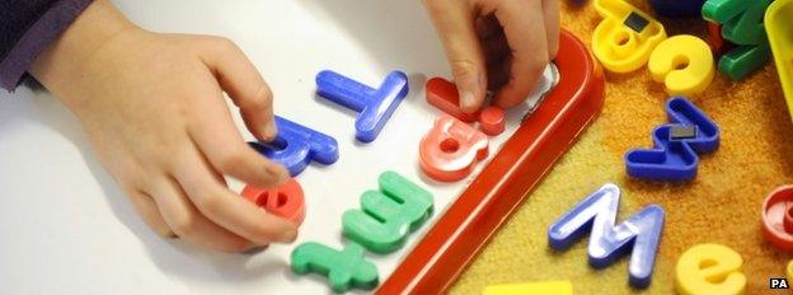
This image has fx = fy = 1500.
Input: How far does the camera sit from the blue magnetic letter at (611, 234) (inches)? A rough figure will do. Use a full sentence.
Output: The camera is separated from the blue magnetic letter at (611, 234) by 21 in.
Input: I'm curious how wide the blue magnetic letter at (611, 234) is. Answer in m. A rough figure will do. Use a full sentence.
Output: To grasp the blue magnetic letter at (611, 234), the gripper must open about 0.04 m.
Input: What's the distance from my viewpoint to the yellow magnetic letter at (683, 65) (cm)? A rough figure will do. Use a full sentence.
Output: The estimated depth of the yellow magnetic letter at (683, 65) from the camera is 58 cm.
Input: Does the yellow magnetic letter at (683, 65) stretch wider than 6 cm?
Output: no
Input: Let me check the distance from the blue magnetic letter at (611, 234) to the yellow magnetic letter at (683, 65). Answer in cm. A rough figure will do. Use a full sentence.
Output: The vector from the blue magnetic letter at (611, 234) to the yellow magnetic letter at (683, 65) has a length of 9 cm.
